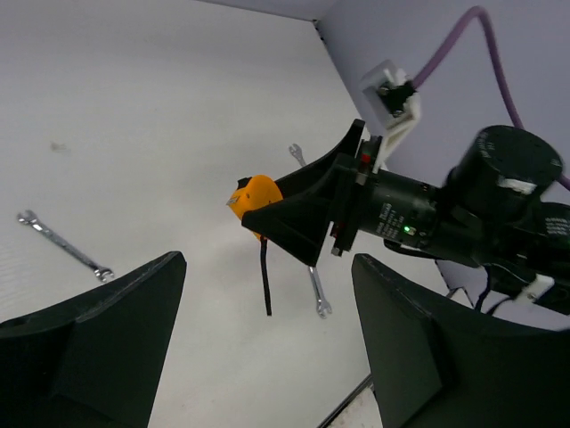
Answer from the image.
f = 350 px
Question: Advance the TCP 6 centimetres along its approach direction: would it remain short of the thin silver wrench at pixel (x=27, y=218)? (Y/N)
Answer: Y

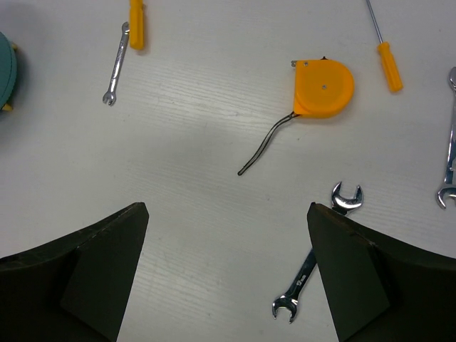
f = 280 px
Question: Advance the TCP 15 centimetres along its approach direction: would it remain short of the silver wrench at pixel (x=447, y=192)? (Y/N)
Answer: N

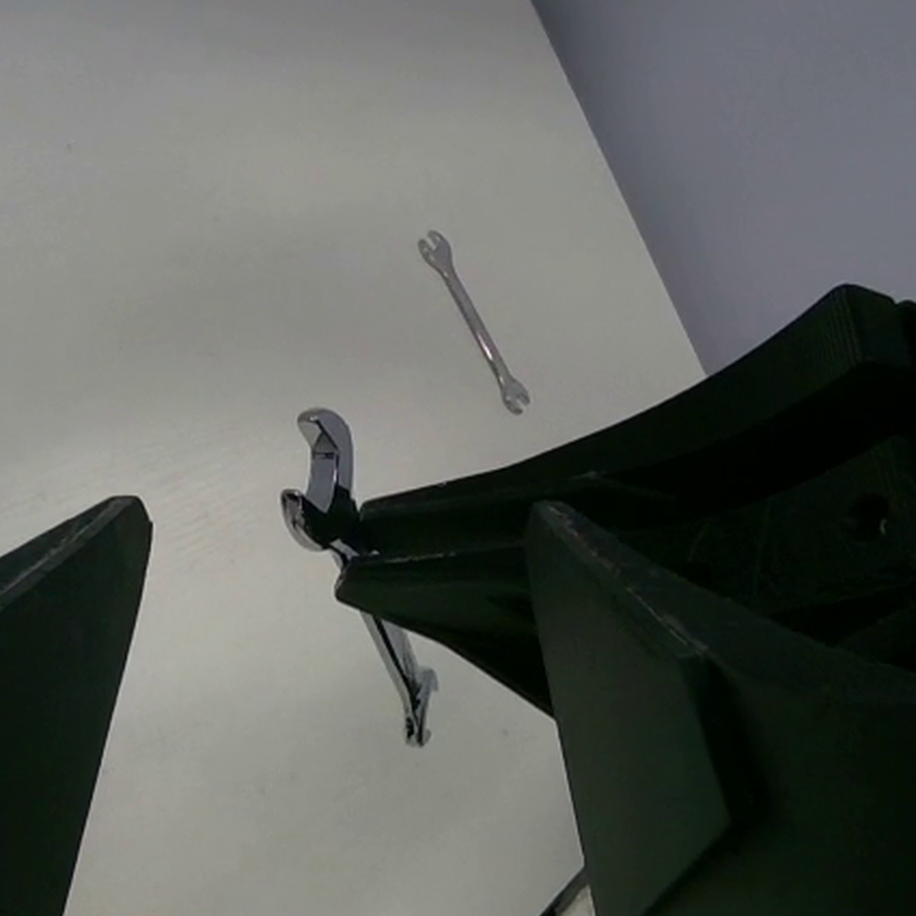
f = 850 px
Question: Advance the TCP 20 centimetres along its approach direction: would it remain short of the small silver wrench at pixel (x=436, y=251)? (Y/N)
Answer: Y

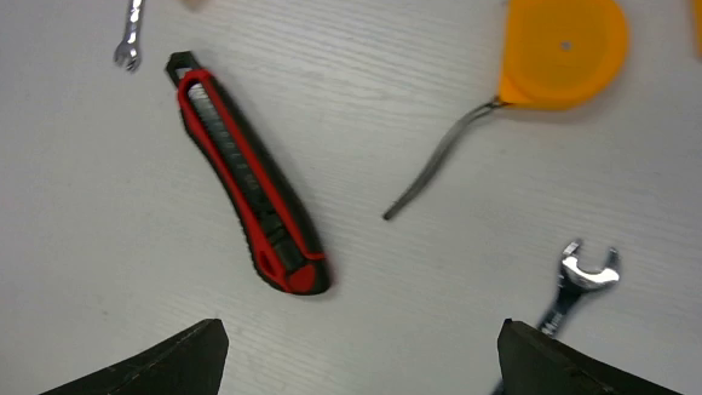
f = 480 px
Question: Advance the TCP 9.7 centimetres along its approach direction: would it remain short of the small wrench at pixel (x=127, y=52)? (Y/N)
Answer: Y

